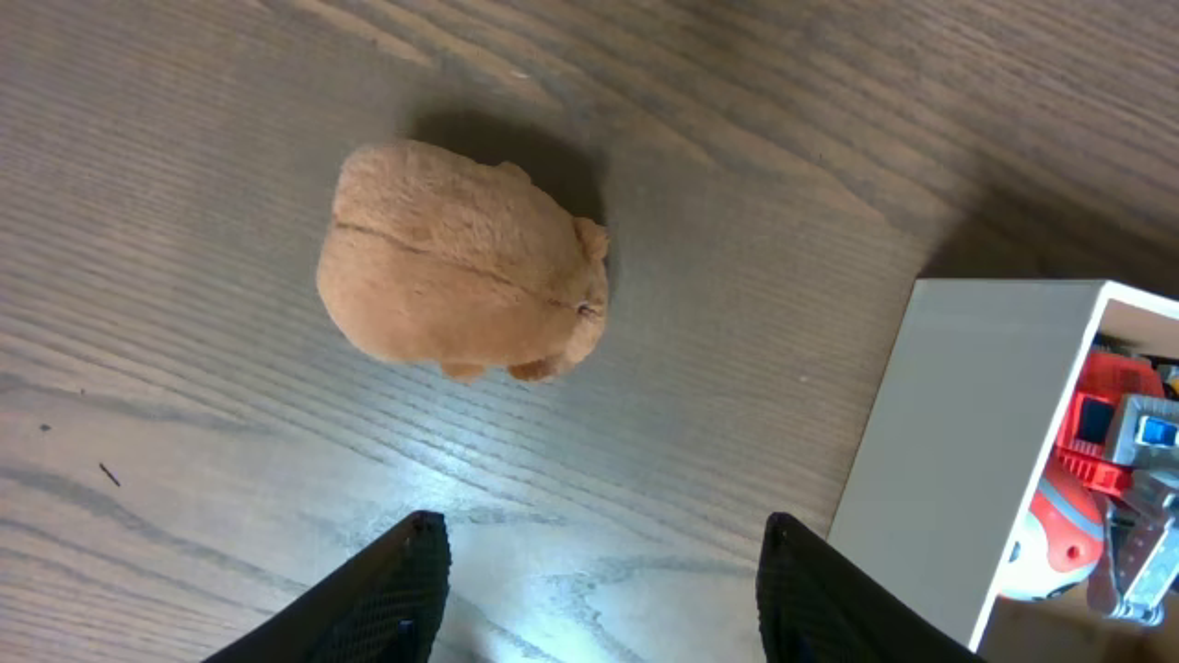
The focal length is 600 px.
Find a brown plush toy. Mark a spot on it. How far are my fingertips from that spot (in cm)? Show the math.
Where the fingertips would meet: pixel (587, 544), depth ≈ 9.5 cm
Brown plush toy: pixel (461, 279), depth ≈ 18.7 cm
Forward = object depth − fingertip depth = 18.7 − 9.5 = 9.2 cm
Right of the fingertips ≈ -4.0 cm
Down from the fingertips ≈ -5.0 cm
Distance = √(forward² + right² + down²) = √(9.2² + (-4.0)² + (-5.0)²) = 11.2 cm
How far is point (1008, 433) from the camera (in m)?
0.21
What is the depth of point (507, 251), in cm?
19.0
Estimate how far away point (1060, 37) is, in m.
0.28
